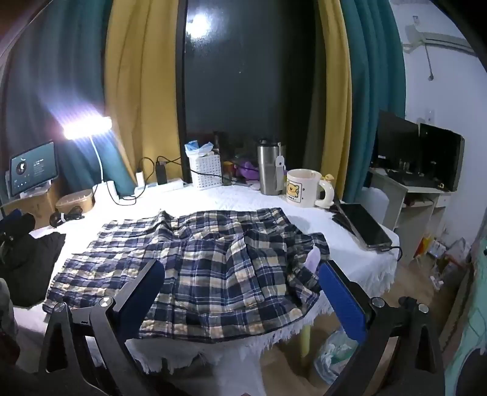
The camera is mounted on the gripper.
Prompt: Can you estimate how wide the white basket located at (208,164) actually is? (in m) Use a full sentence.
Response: The width of the white basket located at (208,164) is 0.104 meters.

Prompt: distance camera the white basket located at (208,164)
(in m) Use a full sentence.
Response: The white basket located at (208,164) sits 0.610 meters from the camera.

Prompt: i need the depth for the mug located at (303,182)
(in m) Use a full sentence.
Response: The distance from the camera to the mug located at (303,182) is 0.451 meters.

